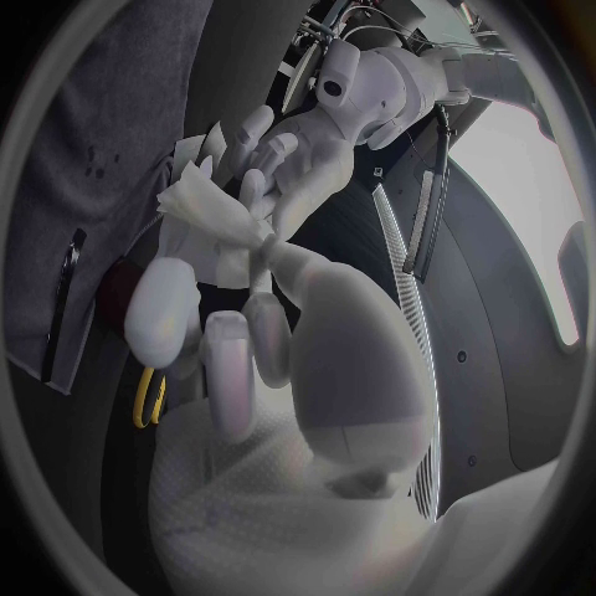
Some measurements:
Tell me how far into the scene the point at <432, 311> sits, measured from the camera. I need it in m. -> approximately 1.072 meters
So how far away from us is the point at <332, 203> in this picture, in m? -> approximately 1.417 meters
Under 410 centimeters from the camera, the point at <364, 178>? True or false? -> true
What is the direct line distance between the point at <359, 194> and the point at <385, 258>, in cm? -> approximately 75.4 centimeters
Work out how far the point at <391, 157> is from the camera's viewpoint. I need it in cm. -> approximately 170.4 centimeters
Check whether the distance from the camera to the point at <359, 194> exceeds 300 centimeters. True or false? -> false
